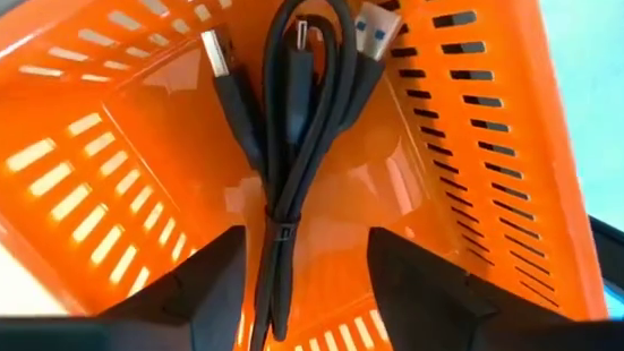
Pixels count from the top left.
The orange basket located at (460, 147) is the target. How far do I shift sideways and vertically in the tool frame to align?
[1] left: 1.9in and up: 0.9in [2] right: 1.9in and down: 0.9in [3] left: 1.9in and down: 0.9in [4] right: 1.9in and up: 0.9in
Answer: 4
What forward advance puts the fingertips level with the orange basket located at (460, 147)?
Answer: 0.7in
